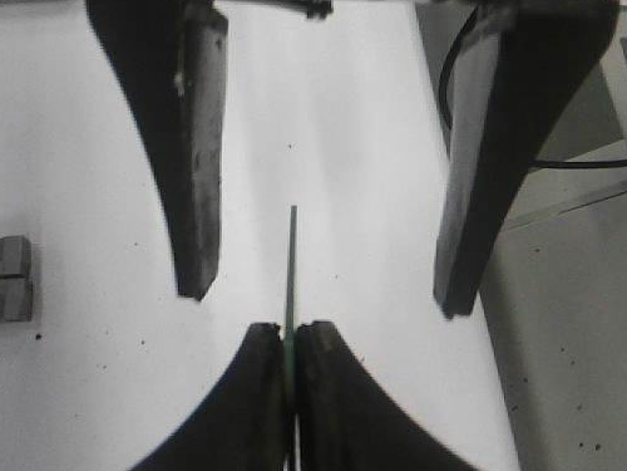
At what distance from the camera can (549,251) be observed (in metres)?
0.693

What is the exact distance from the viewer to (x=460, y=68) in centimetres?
15.7

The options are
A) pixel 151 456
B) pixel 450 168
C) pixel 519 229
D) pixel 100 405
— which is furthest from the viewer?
pixel 519 229

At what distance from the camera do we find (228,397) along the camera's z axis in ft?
0.302

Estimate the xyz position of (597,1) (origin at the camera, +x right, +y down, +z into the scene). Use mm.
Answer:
(55, -45, 122)

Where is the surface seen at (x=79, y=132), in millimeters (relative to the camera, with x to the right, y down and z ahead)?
(-123, -54, 318)

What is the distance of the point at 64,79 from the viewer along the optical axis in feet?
1.071

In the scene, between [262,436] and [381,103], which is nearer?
[262,436]

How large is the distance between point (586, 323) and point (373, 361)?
0.434 m

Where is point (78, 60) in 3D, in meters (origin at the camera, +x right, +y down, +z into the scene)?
(-0.128, -0.095, 0.330)

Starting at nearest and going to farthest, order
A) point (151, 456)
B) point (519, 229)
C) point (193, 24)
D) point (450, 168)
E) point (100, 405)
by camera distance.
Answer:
1. point (151, 456)
2. point (193, 24)
3. point (450, 168)
4. point (100, 405)
5. point (519, 229)

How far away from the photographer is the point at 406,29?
13.98 inches

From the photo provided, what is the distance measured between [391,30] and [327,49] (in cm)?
3.9

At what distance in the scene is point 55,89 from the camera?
32.4 centimetres

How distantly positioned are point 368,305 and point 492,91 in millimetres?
187

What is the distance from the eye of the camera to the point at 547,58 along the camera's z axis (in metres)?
0.127

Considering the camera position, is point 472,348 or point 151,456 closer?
point 151,456

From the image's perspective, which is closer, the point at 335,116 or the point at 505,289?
the point at 335,116

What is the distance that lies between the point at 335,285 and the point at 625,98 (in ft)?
1.019

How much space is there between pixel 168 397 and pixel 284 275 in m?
0.079

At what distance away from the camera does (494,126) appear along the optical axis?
134 mm

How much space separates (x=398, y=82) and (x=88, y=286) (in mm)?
197

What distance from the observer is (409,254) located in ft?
1.038
